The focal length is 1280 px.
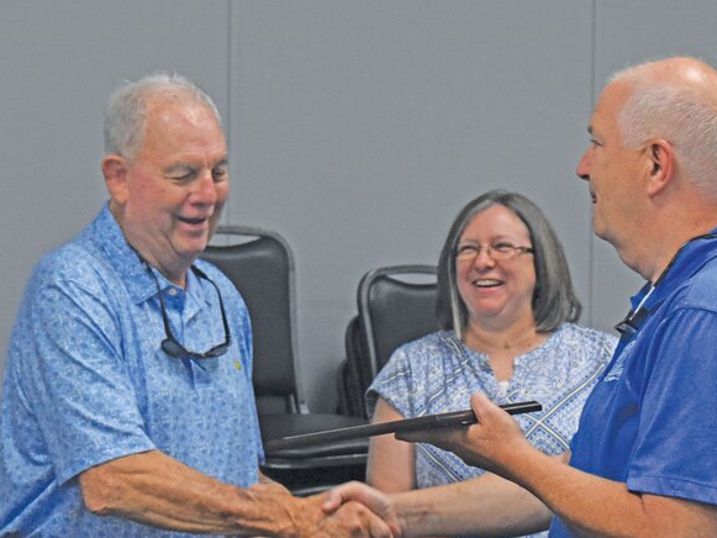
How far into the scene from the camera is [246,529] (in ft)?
7.19

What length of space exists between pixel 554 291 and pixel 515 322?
0.40 ft

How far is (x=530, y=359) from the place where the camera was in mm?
2753

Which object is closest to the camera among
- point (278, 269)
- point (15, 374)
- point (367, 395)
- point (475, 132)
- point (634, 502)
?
point (634, 502)

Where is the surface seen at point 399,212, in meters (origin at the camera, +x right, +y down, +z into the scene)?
(0.14, -0.19, 4.31)

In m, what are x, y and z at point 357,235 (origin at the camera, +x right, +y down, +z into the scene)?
(0.00, -0.11, 4.23)

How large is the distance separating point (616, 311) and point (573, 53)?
0.95 m

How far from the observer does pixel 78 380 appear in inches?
83.2

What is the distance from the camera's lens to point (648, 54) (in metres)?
4.75

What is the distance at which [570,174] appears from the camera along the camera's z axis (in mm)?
4582

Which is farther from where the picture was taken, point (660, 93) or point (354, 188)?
point (354, 188)

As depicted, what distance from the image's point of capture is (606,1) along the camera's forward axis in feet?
15.4

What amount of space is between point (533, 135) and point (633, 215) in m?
2.82

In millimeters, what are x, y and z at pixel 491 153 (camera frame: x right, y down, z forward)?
(465, -402, 4470)

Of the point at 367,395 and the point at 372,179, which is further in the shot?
the point at 372,179

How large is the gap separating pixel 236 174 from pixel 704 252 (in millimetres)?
2531

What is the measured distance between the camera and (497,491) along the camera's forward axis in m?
2.41

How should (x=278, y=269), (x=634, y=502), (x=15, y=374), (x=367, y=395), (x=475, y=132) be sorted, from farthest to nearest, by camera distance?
1. (x=475, y=132)
2. (x=278, y=269)
3. (x=367, y=395)
4. (x=15, y=374)
5. (x=634, y=502)

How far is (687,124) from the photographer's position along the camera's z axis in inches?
66.6

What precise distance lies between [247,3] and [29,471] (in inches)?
89.6

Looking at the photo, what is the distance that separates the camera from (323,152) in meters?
4.19

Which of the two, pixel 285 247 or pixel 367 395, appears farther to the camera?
pixel 285 247

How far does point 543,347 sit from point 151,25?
5.90 feet
